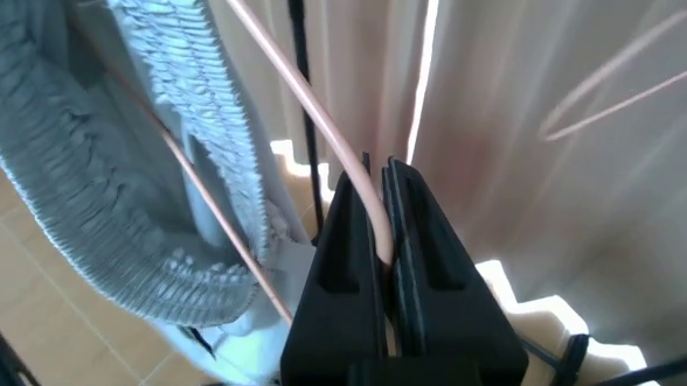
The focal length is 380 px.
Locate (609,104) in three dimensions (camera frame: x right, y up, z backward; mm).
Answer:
(416, 139, -580)

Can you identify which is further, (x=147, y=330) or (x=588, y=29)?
(x=147, y=330)

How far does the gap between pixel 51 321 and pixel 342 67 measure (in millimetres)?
1094

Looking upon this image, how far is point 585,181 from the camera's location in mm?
721

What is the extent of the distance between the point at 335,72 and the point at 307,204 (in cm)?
51.9

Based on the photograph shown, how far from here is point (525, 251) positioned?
3.239ft

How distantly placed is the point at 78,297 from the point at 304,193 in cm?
73.4

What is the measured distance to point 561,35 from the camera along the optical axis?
1.759 ft

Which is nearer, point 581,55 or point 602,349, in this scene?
point 581,55

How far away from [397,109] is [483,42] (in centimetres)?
25.5

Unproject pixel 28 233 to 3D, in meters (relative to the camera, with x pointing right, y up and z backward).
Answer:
(-1.031, -0.134, -1.252)

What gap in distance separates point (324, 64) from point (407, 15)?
245mm

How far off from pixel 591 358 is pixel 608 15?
2.691 ft

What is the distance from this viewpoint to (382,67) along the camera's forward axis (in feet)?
2.445

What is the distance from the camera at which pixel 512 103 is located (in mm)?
667

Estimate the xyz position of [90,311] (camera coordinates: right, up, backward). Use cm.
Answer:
(-73.1, -34.5, -110.4)

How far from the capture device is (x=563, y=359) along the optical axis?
3.010 feet

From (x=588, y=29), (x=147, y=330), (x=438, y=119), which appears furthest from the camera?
(x=147, y=330)

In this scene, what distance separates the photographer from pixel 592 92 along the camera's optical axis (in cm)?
57.4

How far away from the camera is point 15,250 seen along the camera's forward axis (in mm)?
1226

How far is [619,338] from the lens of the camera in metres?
0.961

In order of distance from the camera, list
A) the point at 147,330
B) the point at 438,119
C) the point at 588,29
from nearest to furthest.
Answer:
the point at 588,29 → the point at 438,119 → the point at 147,330
